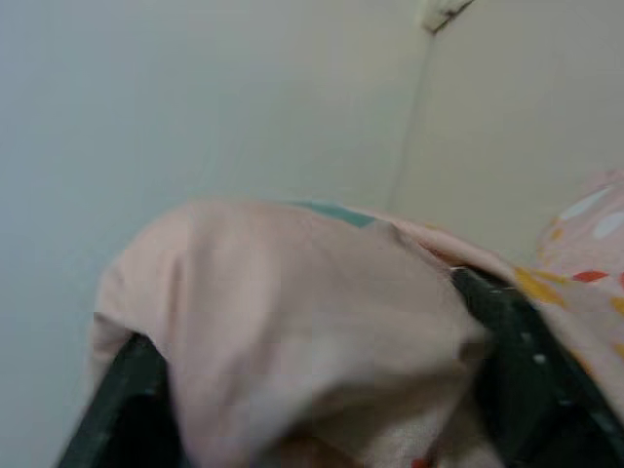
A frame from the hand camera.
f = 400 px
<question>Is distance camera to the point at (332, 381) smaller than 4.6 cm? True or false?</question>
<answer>false</answer>
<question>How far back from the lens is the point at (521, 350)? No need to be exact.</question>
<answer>7 cm</answer>
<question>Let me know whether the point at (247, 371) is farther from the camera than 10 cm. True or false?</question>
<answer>false</answer>
